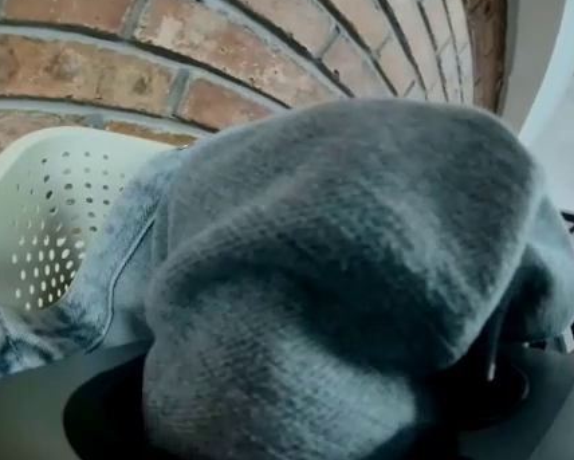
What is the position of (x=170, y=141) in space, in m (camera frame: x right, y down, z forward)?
(-0.119, -0.090, 0.187)

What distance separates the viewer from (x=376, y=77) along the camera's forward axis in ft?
0.772

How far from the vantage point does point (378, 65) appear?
0.221 meters

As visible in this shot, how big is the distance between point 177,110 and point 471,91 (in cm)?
66.4

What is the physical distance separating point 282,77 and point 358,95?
126mm

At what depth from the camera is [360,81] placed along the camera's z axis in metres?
0.232

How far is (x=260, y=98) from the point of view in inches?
7.91

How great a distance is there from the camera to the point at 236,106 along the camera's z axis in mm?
196

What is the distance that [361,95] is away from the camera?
0.253m

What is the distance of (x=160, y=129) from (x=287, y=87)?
0.457 ft

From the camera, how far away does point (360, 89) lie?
0.797ft

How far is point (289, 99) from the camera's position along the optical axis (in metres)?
0.216

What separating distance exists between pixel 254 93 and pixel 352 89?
13.9cm

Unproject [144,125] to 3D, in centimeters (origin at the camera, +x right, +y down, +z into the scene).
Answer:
(-13.5, -9.8, 16.2)

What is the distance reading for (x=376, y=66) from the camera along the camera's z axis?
0.221 m

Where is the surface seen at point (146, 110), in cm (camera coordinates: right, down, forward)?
(-12.9, -10.8, 15.4)
